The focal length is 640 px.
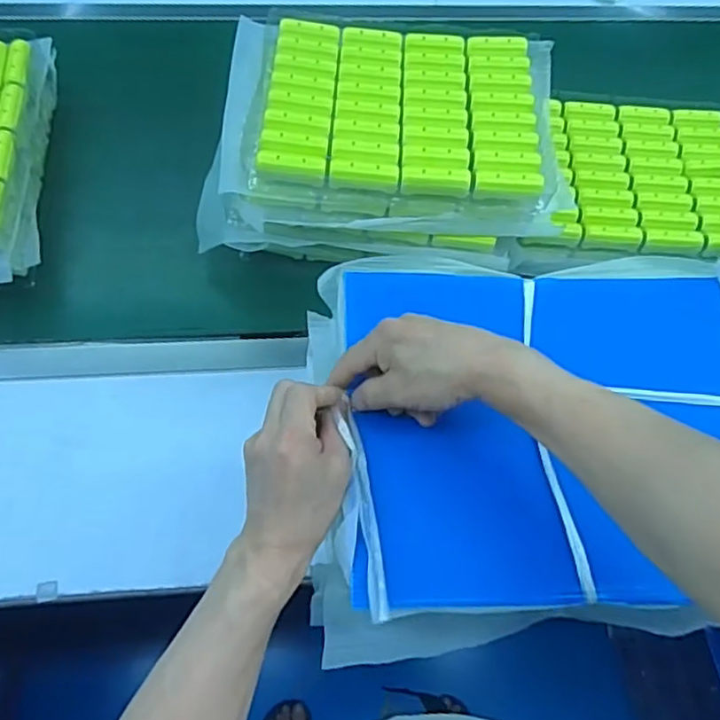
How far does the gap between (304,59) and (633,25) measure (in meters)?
0.581

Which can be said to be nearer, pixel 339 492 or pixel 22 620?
pixel 339 492

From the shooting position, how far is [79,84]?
94.4 cm

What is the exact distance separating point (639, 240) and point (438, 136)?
0.312 meters

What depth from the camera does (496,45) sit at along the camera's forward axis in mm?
794

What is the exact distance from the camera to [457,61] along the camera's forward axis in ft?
2.558

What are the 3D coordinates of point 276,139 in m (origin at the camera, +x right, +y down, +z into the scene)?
(-0.094, -0.248, 0.701)

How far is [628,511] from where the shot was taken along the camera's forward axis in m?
0.368

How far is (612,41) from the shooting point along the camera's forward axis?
100.6 centimetres

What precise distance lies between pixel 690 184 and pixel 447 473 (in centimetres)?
64.0

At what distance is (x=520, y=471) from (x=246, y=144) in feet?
1.517

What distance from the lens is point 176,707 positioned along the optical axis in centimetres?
40.7

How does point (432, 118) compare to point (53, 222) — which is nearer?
point (432, 118)

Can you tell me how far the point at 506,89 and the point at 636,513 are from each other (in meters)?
0.576

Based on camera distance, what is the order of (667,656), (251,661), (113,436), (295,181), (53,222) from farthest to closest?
(667,656), (53,222), (113,436), (295,181), (251,661)

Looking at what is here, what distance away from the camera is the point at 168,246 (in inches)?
34.96

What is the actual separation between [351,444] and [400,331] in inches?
3.65

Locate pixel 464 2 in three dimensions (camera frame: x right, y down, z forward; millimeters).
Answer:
(189, -654, 1127)

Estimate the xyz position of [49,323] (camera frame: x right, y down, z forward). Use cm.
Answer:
(-41.1, -5.2, 84.6)

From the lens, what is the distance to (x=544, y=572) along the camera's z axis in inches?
18.69

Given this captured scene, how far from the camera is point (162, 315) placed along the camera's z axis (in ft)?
2.886

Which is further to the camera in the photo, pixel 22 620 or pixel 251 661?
pixel 22 620

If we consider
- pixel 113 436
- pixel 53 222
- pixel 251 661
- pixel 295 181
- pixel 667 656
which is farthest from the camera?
pixel 667 656
